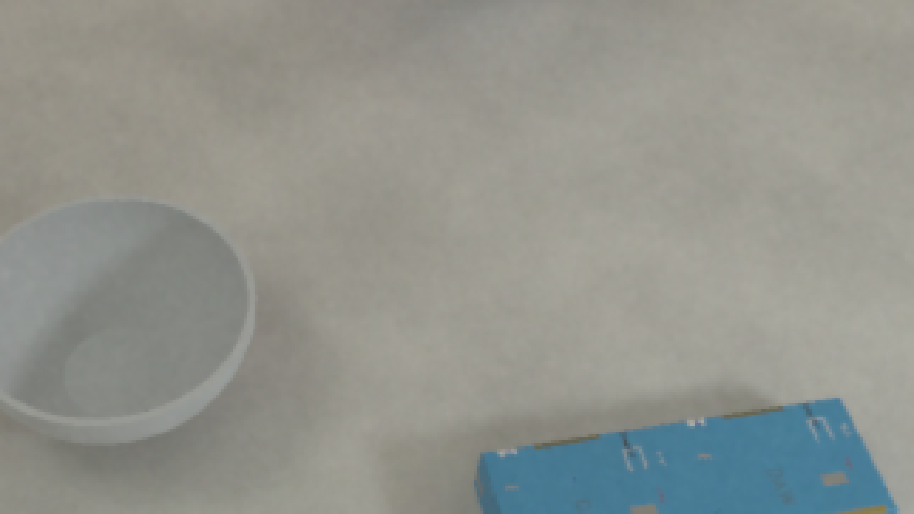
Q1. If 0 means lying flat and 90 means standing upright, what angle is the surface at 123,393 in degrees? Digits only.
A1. 0

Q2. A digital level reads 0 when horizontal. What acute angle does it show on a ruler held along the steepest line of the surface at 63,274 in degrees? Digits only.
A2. 52

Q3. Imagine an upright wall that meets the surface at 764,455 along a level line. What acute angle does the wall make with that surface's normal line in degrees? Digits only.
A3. 0

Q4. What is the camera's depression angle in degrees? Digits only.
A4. 49

